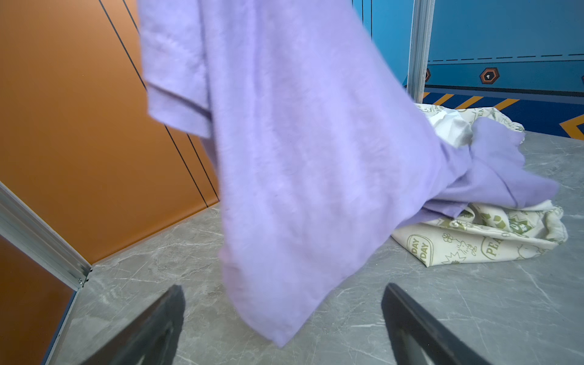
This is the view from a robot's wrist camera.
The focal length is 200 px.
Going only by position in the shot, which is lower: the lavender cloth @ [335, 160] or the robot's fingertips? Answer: the robot's fingertips
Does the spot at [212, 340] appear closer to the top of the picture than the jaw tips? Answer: no
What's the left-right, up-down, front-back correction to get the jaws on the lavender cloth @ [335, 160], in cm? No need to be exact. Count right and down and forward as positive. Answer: (4, -3, 8)
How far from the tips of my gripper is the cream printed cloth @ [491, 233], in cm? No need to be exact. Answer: 33
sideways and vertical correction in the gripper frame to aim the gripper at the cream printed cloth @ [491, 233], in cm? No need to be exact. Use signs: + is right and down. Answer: (28, 9)
